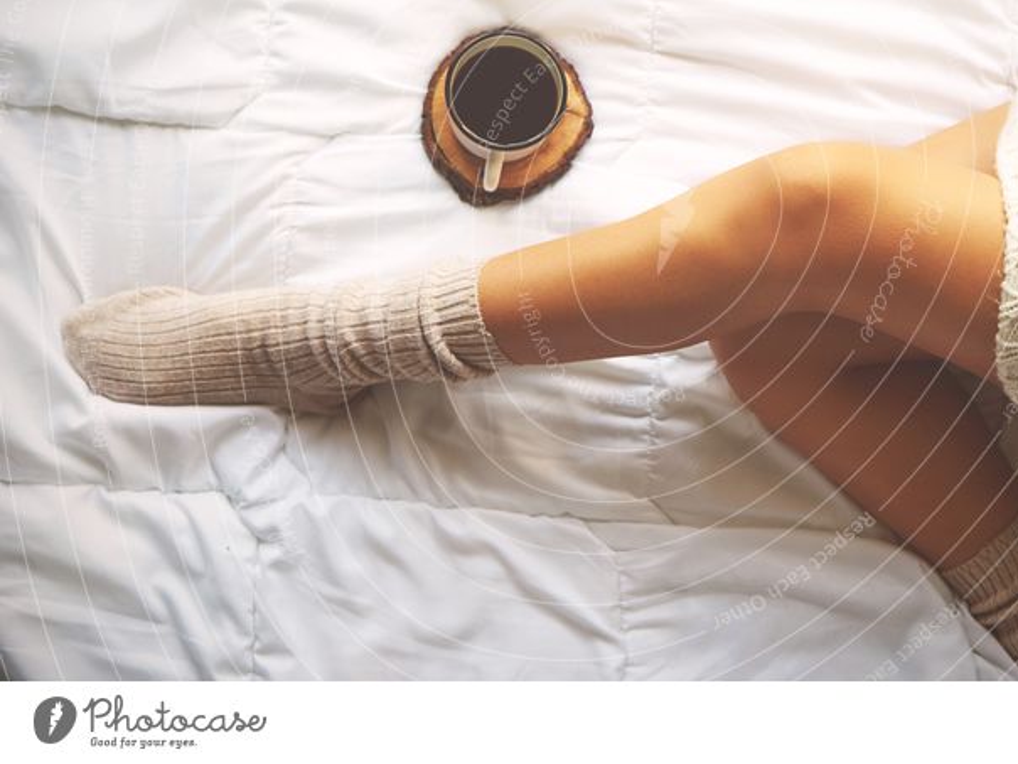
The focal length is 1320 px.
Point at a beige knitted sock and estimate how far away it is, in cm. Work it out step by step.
Location: (283, 339)
Edges: (68, 353), (486, 326)
Apparent size = sqrt((486 - 68)^2 + (353 - 326)^2) = 419 px
True size ≈ 30.7 cm
Distance from the camera = focal length * true size / apparent size = 1320 * 30.7 / 419 = 96.7 cm
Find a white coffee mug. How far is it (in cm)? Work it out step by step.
Location: (482, 142)
Edges: (484, 189), (519, 32)
Apparent size = sqrt((519 - 484)^2 + (189 - 32)^2) = 161 px
True size ≈ 12.0 cm
Distance from the camera = focal length * true size / apparent size = 1320 * 12.0 / 161 = 98.4 cm
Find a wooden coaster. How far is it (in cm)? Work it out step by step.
Location: (513, 171)
Edges: (422, 142), (589, 139)
Apparent size = sqrt((589 - 422)^2 + (142 - 139)^2) = 167 px
True size ≈ 12.8 cm
Distance from the camera = focal length * true size / apparent size = 1320 * 12.8 / 167 = 101.2 cm
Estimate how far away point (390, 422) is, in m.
1.008
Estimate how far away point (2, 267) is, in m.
0.980
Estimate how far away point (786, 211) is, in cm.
86.5
